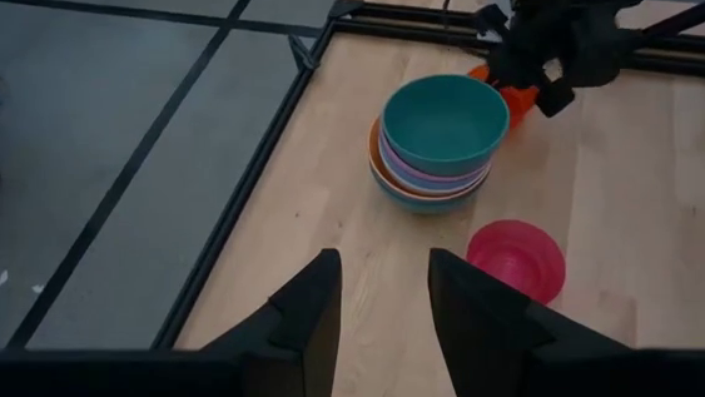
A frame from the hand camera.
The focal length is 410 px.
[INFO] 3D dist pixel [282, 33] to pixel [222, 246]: 1.6 metres
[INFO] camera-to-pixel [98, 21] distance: 2.2 metres
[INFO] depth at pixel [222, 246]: 0.6 metres
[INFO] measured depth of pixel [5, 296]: 1.4 metres
